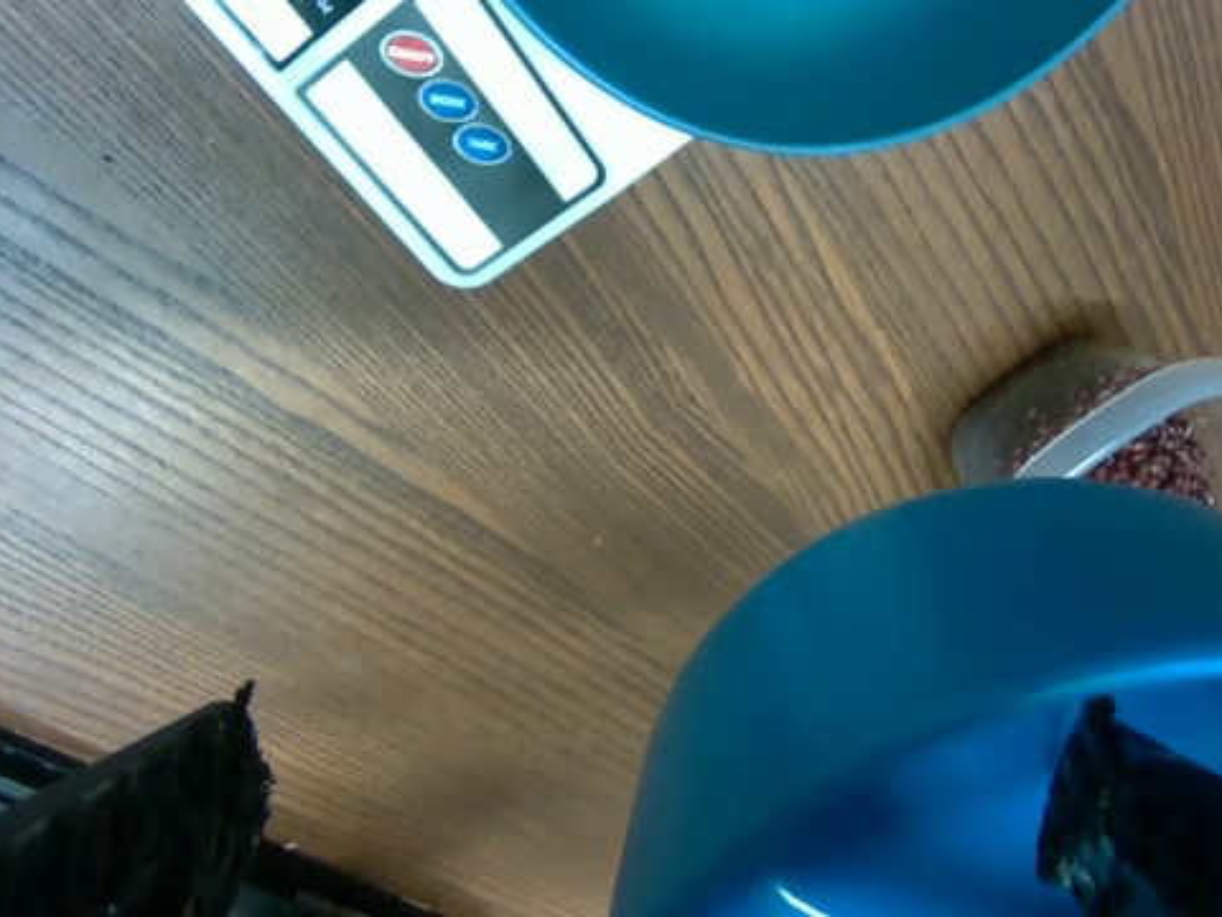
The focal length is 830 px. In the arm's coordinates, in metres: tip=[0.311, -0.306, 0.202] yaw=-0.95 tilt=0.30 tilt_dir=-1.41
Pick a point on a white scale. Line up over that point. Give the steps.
White scale: pixel (477, 141)
Going straight down, the gripper lands at: (498, 229)
Offset right in the image ≈ -0.004 m
Offset up in the image ≈ 0.026 m
Image right, in the arm's axes = (cos(yaw), sin(yaw)) = (cos(-0.95), sin(-0.95)) = (0.582, -0.813)
Image up, in the arm's axes = (-sin(yaw), cos(yaw)) = (0.813, 0.582)
Move = offset right · image right + offset up · image up = -0.004 · (0.582, -0.813) + 0.026 · (0.813, 0.582) = (0.019, 0.018) m
Goal = tip + move = (0.311, -0.306) + (0.019, 0.018) = (0.330, -0.288) m
Length of the move = √(0.019² + 0.018²) = 0.026 m
Lined up before moving (within 0.02 m)? 0.026 ≥ 0.02, so no
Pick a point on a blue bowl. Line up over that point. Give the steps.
Blue bowl: pixel (777, 75)
Going straight down, the gripper lands at: (498, 229)
Offset right in the image ≈ 0.062 m
Offset up in the image ≈ 0.050 m
Image right, in the arm's axes = (cos(yaw), sin(yaw)) = (cos(-0.95), sin(-0.95)) = (0.582, -0.813)
Image up, in the arm's axes = (-sin(yaw), cos(yaw)) = (0.813, 0.582)
Move = offset right · image right + offset up · image up = 0.062 · (0.582, -0.813) + 0.050 · (0.813, 0.582) = (0.077, -0.021) m
Goal = tip + move = (0.311, -0.306) + (0.077, -0.021) = (0.388, -0.327) m
Length of the move = √(0.077² + (-0.021)²) = 0.080 m
Lined up before moving (within 0.02 m)? 0.080 ≥ 0.02, so no
